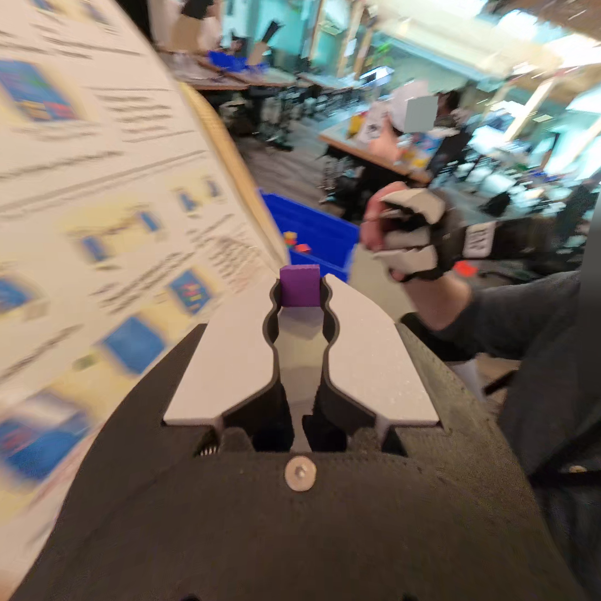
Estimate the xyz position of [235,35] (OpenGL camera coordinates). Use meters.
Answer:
(-0.782, 3.200, -3.049)

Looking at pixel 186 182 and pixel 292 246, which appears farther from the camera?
pixel 292 246

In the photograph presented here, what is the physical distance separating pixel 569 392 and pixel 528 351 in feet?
0.29

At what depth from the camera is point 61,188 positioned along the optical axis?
143 mm

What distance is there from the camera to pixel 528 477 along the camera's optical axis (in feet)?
1.10

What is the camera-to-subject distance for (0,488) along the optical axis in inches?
4.11

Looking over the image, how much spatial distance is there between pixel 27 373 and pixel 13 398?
0.036ft

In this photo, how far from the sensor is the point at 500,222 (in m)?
0.28

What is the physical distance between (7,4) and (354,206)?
73.21 inches

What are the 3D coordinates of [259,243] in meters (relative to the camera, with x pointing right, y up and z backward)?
(-0.048, 0.067, -0.295)

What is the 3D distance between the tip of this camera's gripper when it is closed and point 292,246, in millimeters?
540

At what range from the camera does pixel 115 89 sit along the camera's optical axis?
18.5cm

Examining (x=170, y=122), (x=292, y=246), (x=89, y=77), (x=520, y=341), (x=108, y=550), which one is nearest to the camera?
(x=108, y=550)

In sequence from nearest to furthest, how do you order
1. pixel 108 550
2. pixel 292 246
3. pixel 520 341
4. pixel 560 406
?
pixel 108 550 < pixel 560 406 < pixel 520 341 < pixel 292 246

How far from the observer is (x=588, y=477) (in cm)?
26.8

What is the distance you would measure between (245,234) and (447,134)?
1.75 m

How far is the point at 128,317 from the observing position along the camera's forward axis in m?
0.16

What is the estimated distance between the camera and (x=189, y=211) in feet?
0.72

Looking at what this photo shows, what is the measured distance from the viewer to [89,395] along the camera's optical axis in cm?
13.5

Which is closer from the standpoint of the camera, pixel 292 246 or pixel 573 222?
pixel 292 246

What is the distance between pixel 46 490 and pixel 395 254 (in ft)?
0.93

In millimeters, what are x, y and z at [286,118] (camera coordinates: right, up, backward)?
(-245, 3128, -4334)

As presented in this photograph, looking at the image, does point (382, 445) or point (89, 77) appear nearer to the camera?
point (382, 445)

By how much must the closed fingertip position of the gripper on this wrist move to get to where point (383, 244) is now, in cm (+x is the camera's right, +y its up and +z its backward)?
(11.0, 6.4, -19.3)

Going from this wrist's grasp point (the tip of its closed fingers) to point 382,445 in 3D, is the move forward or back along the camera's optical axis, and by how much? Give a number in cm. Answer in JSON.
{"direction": "back", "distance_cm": 7.8}

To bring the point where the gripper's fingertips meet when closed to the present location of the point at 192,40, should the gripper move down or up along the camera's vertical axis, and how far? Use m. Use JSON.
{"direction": "up", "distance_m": 2.055}

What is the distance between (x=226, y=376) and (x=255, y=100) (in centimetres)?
455.5
